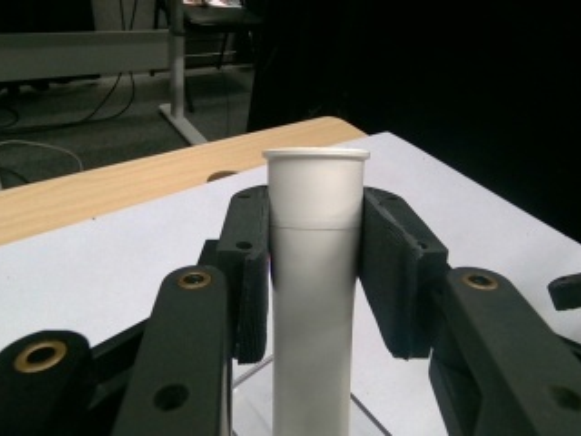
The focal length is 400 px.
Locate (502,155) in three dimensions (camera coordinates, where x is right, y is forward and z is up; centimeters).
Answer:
(43.8, 81.6, 13.0)

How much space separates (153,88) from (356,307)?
2.026 meters

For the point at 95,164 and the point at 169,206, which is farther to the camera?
the point at 95,164

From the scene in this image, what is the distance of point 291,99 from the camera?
4.207 feet

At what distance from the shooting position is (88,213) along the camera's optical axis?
359 millimetres

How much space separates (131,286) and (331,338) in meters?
0.206

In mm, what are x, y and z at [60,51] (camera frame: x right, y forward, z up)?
(-822, 1393, 594)

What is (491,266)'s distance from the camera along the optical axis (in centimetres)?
36.2

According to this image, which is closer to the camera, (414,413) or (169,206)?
(414,413)

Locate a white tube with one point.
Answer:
(315, 273)

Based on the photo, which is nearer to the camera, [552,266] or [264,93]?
[552,266]

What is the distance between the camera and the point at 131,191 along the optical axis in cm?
39.1

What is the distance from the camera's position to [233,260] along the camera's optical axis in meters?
0.079

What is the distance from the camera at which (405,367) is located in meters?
0.265

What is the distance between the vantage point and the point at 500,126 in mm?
802

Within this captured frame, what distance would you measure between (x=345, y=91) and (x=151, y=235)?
96.9 centimetres

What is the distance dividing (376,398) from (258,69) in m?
1.251

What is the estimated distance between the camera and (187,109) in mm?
1902
